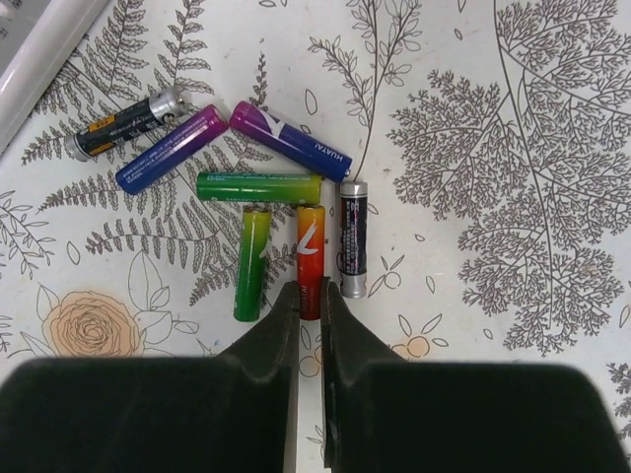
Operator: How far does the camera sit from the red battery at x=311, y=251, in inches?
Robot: 5.4
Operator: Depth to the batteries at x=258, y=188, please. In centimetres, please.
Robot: 13.5
